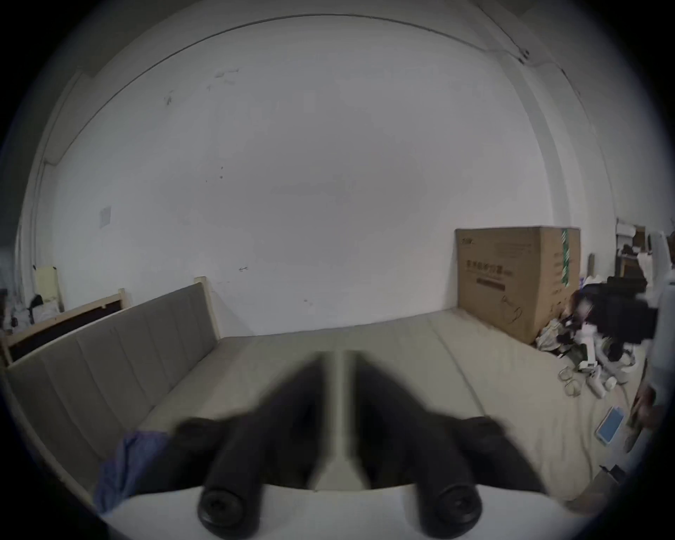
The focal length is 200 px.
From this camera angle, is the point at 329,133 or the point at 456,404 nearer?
the point at 456,404

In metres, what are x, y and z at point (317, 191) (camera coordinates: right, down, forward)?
(-0.105, -0.412, 0.981)

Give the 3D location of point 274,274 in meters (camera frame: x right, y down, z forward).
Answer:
(-0.335, 0.017, 1.026)

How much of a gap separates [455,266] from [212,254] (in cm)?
144.5

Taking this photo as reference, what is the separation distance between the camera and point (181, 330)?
69.4 cm

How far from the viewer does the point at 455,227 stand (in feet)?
3.495

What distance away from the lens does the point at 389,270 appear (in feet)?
3.504

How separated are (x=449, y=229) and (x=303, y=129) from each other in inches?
40.27

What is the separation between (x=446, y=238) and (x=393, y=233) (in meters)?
0.349

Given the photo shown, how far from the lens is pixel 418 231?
3.451 feet

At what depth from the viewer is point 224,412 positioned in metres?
0.453

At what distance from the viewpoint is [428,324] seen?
37.40 inches

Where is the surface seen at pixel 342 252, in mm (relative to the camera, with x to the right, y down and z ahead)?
(24, -98, 1035)

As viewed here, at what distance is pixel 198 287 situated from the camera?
35.92 inches

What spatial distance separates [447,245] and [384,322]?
0.589 metres

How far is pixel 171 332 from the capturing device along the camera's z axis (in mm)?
620

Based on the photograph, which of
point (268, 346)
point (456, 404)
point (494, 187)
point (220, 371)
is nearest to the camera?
point (456, 404)

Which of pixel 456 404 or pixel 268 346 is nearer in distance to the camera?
pixel 456 404

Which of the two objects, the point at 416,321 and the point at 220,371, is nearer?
the point at 220,371

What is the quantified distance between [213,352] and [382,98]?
1.762 meters

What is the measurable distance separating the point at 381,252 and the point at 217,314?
101.5cm

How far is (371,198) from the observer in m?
1.006

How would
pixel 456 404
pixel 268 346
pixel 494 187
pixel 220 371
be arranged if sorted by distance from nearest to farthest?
pixel 456 404 → pixel 220 371 → pixel 268 346 → pixel 494 187
